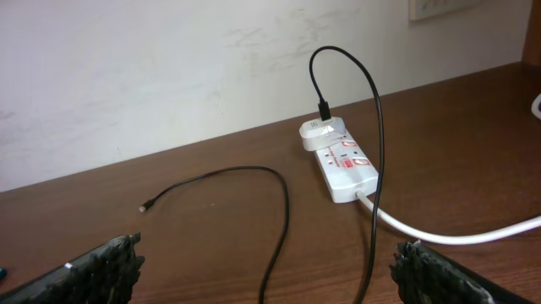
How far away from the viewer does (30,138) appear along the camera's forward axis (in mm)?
618

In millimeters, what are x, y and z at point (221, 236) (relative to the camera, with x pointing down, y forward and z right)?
(110, 355, -60)

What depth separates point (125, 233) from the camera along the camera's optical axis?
1.346 feet

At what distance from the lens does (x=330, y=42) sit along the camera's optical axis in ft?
1.82

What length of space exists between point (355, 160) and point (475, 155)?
15.9 centimetres

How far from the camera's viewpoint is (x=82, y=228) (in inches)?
17.78

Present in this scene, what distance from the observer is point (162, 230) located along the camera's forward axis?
394 mm

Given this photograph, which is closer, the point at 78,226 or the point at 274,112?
the point at 78,226

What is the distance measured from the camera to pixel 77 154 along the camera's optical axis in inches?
25.34

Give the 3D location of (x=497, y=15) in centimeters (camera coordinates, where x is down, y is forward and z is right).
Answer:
(-27.2, 54.5, 45.9)

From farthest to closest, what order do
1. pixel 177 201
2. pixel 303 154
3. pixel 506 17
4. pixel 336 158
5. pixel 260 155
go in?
pixel 506 17 → pixel 260 155 → pixel 303 154 → pixel 177 201 → pixel 336 158

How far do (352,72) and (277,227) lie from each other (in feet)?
1.30

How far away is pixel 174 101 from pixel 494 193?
0.56 metres

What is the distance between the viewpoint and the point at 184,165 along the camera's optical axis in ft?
1.82

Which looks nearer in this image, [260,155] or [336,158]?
[336,158]

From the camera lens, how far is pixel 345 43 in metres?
0.56

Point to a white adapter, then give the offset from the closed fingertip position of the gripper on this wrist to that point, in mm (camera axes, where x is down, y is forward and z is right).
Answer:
(317, 134), offset (-60, 323, 75)

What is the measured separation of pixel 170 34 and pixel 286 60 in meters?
0.23
